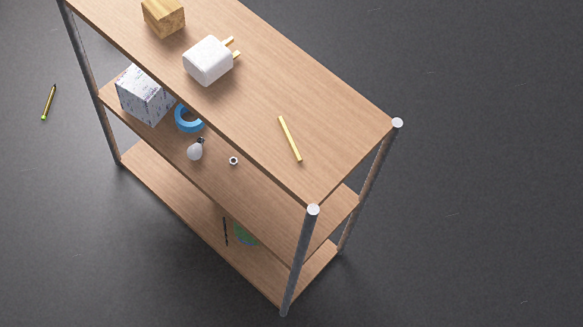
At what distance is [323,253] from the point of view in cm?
119.8

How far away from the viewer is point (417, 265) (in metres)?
1.22

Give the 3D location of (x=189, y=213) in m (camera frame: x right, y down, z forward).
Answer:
(-0.194, 0.094, 1.213)

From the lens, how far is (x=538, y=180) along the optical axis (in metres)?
1.32

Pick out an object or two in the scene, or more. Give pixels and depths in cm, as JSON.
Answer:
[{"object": "bulb", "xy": [195, 149], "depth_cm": 98.3}, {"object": "block", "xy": [163, 14], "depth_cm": 78.4}]

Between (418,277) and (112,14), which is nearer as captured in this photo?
(112,14)

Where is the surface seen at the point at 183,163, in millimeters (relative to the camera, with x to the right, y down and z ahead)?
(-170, -1, 998)

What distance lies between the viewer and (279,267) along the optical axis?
3.868 ft

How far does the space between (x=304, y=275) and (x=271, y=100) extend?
0.49 m

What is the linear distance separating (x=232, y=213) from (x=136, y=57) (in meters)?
0.29

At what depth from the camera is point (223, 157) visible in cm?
100.8

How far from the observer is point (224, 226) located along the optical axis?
1201mm

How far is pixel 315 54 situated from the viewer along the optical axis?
1424 mm

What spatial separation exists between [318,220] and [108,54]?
2.222ft

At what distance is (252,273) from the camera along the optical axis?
1170 millimetres

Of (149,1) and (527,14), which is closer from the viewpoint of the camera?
(149,1)

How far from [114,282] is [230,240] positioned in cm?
22.1
